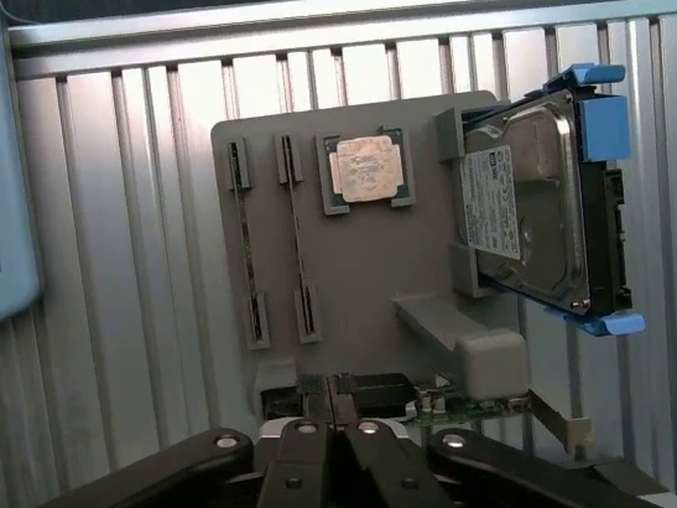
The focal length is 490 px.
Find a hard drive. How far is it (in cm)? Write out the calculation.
Pixel: (540, 222)
Endpoints: (537, 94), (546, 302)
Span in the image = √((546 − 537)² + (302 − 94)²) = 208 px
Actual span ≈ 10.2 cm
Distance from the camera = focal length × actual span / span in the image = 490 × 10.2 / 208 = 24.0 cm
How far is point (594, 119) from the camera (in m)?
0.200
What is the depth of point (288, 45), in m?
0.351
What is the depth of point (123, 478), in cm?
8.3
